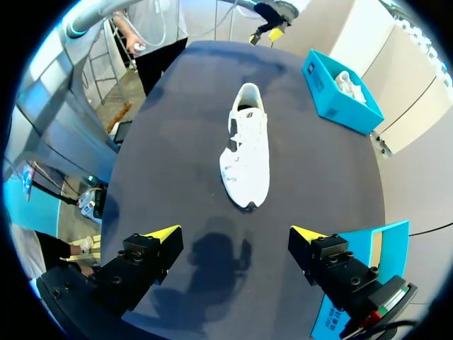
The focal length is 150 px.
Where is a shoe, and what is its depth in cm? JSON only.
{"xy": [244, 159], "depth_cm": 29.4}
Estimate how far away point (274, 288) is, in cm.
27.1
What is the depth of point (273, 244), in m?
0.311
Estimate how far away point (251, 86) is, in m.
0.330
